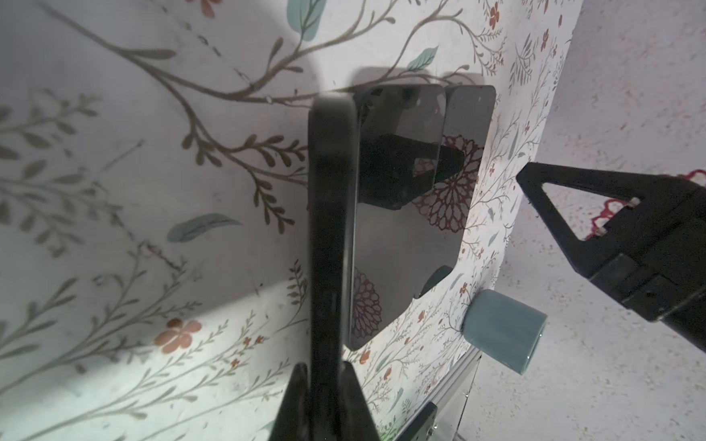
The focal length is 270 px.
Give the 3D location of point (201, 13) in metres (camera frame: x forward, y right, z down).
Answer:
(0.072, -0.043, -0.055)

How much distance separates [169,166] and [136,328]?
0.168 feet

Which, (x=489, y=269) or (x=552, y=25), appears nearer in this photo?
(x=552, y=25)

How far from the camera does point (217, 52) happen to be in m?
0.078

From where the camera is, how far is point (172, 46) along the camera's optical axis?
6.9 centimetres

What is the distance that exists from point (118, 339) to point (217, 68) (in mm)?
86

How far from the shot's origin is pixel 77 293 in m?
0.067

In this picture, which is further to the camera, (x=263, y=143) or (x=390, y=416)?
(x=390, y=416)

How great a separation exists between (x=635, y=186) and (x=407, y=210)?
13.5 centimetres

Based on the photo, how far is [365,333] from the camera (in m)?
0.175

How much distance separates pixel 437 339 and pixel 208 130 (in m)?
0.319

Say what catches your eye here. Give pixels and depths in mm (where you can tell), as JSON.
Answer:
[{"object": "black phone", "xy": [331, 209]}, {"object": "teal cylinder", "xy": [504, 330], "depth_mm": 346}]

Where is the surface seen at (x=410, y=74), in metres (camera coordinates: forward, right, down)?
(0.148, 0.030, -0.073)

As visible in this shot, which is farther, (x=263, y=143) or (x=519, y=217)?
(x=519, y=217)

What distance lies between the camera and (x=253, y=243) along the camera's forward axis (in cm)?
10.5

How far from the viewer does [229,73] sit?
8.1cm

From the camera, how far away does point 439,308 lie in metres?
0.292

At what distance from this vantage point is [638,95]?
368 mm
